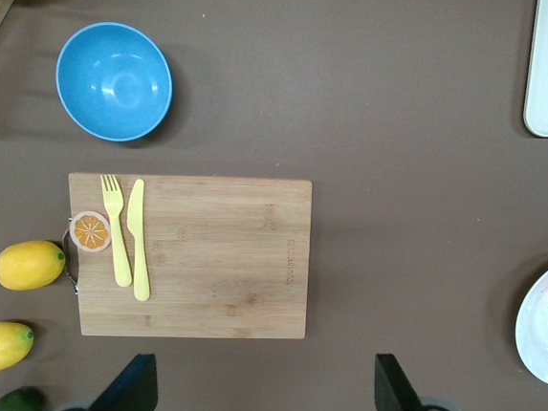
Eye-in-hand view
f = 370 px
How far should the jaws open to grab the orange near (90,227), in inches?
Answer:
2.1
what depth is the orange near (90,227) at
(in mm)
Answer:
501
